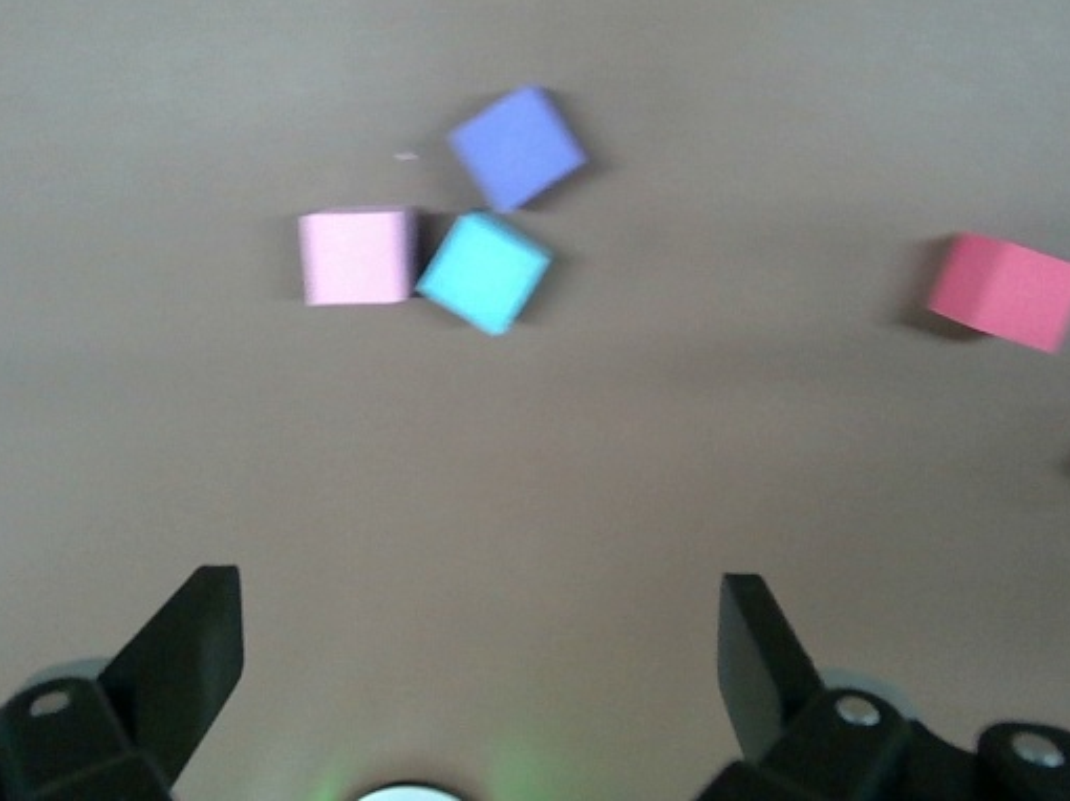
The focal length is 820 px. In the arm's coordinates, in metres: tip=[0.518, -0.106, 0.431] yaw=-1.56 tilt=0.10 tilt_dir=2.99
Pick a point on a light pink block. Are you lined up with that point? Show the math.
Light pink block: at (355, 250)
Spot straight below the gripper: (526, 296)
Offset right in the image ≈ -0.112 m
Offset up in the image ≈ 0.032 m
Image right, in the arm's axes = (cos(yaw), sin(yaw)) = (cos(-1.56), sin(-1.56)) = (0.011, -1.000)
Image up, in the arm's axes = (-sin(yaw), cos(yaw)) = (1.000, 0.011)
Move = offset right × image right + offset up × image up = -0.112 × (0.011, -1.000) + 0.032 × (1.000, 0.011) = (0.031, 0.112) m
New position = tip + move = (0.518, -0.106) + (0.031, 0.112) = (0.549, 0.006) m
Distance to move = √(0.031² + 0.112²) = 0.116 m
Lined up (within 0.02 m)? 0.116 ≥ 0.02, so no
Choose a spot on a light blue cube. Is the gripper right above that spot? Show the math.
Light blue cube: at (487, 267)
Spot straight below the gripper: (526, 296)
Offset right in the image ≈ -0.025 m
Offset up in the image ≈ 0.020 m
Image right, in the arm's axes = (cos(yaw), sin(yaw)) = (cos(-1.56), sin(-1.56)) = (0.011, -1.000)
Image up, in the arm's axes = (-sin(yaw), cos(yaw)) = (1.000, 0.011)
Move = offset right × image right + offset up × image up = -0.025 × (0.011, -1.000) + 0.020 × (1.000, 0.011) = (0.020, 0.025) m
New position = tip + move = (0.518, -0.106) + (0.020, 0.025) = (0.538, -0.081) m
Distance to move = √(0.020² + 0.025²) = 0.032 m
Lined up (within 0.02 m)? 0.032 ≥ 0.02, so no
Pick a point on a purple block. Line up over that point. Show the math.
Purple block: at (515, 149)
Spot straight below the gripper: (526, 296)
Offset right in the image ≈ -0.005 m
Offset up in the image ≈ 0.095 m
Image right, in the arm's axes = (cos(yaw), sin(yaw)) = (cos(-1.56), sin(-1.56)) = (0.011, -1.000)
Image up, in the arm's axes = (-sin(yaw), cos(yaw)) = (1.000, 0.011)
Move = offset right × image right + offset up × image up = -0.005 × (0.011, -1.000) + 0.095 × (1.000, 0.011) = (0.095, 0.006) m
New position = tip + move = (0.518, -0.106) + (0.095, 0.006) = (0.613, -0.100) m
Distance to move = √(0.095² + 0.006²) = 0.095 m
Already lined up (within 0.02 m)? 0.095 ≥ 0.02, so no
